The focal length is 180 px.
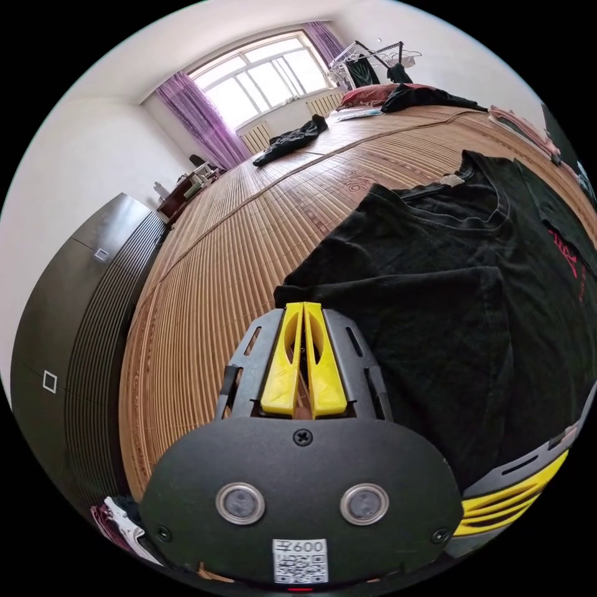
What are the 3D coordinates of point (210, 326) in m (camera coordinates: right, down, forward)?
(-0.180, 0.042, 0.317)

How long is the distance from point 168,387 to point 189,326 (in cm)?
15.3

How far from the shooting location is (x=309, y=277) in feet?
0.83

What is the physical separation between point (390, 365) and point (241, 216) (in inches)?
21.07

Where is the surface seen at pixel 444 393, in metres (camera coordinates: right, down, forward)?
(0.137, 0.085, 0.121)

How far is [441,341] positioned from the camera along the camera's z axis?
0.14 m

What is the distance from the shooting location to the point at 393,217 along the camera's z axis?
0.756ft

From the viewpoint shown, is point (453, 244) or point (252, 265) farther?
point (252, 265)

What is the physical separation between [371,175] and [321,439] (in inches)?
18.09

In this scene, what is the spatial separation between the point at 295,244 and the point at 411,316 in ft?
0.76

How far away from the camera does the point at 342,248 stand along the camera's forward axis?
0.811 feet

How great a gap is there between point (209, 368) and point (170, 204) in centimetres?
268.1

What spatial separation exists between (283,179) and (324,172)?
0.497ft

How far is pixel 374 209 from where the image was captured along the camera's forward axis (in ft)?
0.80

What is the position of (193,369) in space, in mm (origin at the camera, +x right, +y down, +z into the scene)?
(-208, 124, 286)

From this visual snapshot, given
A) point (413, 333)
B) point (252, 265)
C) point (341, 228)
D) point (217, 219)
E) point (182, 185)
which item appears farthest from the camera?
point (182, 185)

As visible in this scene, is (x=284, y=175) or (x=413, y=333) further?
(x=284, y=175)

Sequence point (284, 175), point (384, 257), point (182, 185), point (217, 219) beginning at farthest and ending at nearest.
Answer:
point (182, 185) → point (217, 219) → point (284, 175) → point (384, 257)

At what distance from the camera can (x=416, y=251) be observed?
201 mm

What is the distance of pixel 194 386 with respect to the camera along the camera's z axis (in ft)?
0.88

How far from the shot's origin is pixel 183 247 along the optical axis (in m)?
0.67

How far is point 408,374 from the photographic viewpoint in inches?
5.83

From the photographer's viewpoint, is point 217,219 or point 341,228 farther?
point 217,219
